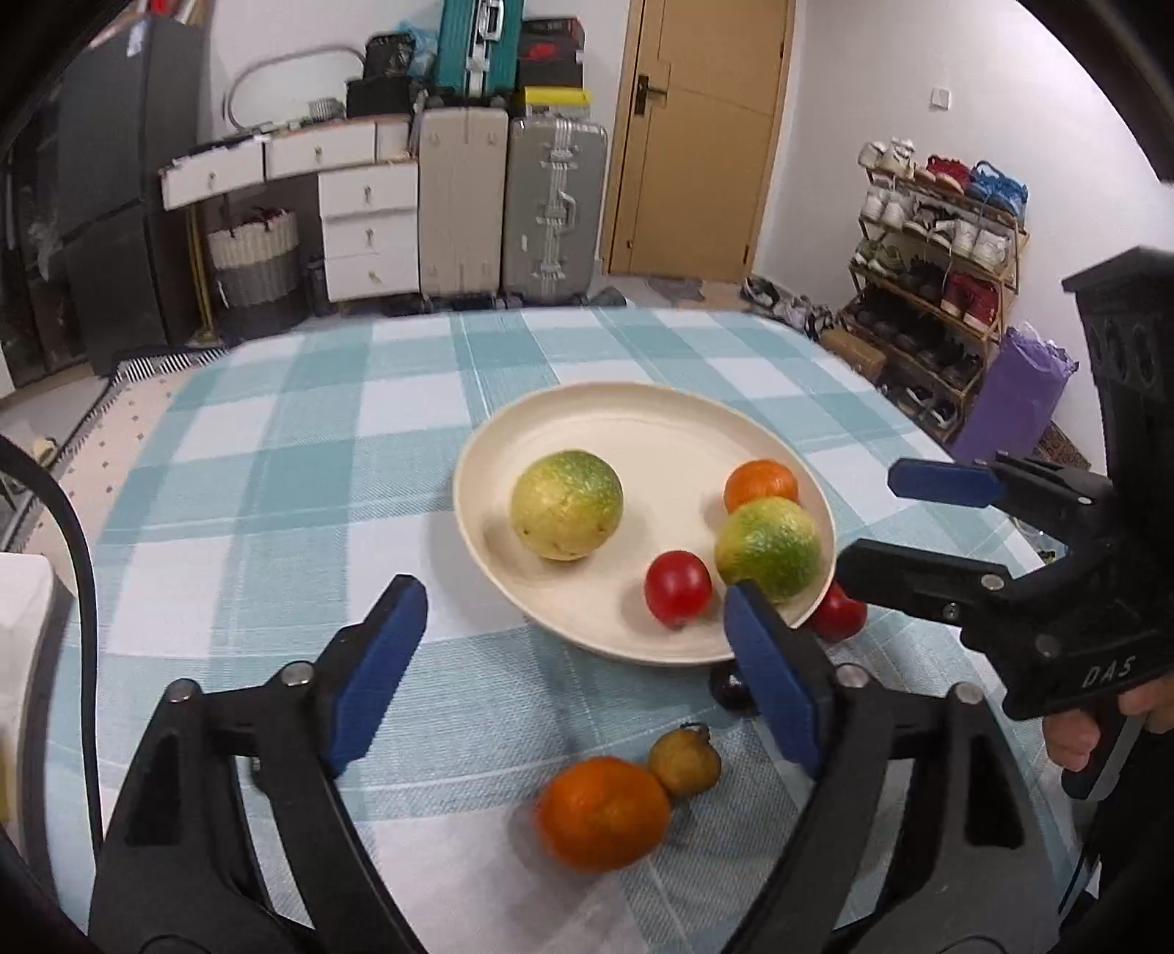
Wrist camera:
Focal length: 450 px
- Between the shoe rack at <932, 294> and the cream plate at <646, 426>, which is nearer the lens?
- the cream plate
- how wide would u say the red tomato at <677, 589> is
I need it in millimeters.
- 33 mm
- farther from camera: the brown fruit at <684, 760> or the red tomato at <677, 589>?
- the red tomato
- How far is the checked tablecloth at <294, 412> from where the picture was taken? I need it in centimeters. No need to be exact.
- 33 cm
